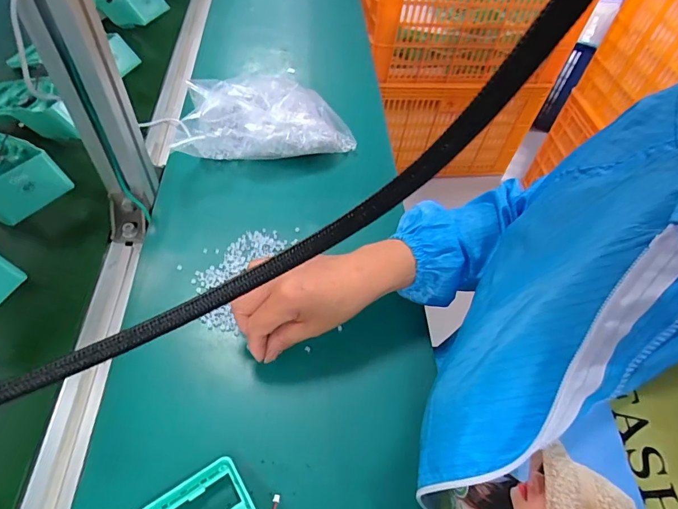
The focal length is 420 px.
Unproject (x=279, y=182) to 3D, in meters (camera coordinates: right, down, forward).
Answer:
(-0.076, -0.092, 0.535)

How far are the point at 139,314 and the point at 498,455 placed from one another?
34.0 centimetres

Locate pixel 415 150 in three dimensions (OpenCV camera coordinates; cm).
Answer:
(28.9, -39.2, 157.0)

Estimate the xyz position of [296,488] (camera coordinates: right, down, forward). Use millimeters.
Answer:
(-34, 185, 332)

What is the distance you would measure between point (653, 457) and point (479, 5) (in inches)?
52.24

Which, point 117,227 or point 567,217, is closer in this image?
point 567,217

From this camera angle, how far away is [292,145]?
1.760 feet

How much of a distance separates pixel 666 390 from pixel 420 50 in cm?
124.6

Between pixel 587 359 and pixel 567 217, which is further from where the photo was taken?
pixel 567 217

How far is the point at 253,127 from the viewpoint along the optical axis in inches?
20.17

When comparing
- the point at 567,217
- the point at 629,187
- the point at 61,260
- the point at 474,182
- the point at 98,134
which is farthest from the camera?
the point at 474,182

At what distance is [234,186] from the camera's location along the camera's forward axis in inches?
20.47

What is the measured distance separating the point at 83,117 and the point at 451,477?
16.39 inches

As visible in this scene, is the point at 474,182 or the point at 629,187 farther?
the point at 474,182

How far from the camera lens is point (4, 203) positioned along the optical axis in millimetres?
436

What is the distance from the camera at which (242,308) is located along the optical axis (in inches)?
14.20

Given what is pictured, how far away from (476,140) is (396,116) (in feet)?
1.123

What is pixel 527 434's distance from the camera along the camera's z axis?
22.9 cm

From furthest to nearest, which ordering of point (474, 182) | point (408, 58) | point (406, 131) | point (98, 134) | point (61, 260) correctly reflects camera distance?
point (474, 182) → point (406, 131) → point (408, 58) → point (61, 260) → point (98, 134)

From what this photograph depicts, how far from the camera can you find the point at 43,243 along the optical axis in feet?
1.499

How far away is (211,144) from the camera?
53.3 cm

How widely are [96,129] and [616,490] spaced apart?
46.9 cm

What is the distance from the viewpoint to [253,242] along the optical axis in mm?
469
